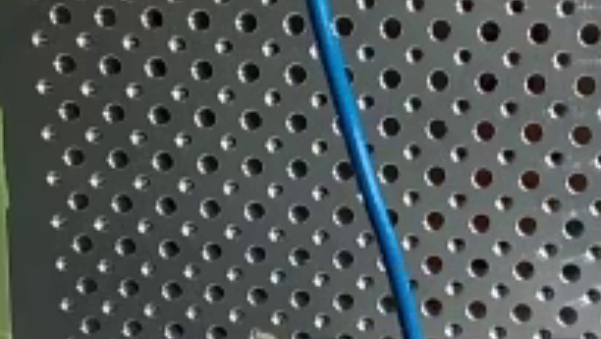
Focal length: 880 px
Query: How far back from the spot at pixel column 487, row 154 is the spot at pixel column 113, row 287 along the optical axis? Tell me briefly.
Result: 0.055 meters farther.
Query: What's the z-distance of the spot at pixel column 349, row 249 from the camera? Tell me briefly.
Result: Roughly 0.392 meters.
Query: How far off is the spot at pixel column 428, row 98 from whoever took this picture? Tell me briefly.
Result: 0.370 meters.
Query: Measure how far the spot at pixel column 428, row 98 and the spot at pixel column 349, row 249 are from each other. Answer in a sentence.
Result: My estimate is 0.075 meters.
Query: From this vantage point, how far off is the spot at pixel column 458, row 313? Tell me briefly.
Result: Approximately 0.386 meters.
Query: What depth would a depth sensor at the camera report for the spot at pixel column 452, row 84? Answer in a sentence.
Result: Its depth is about 0.366 meters.
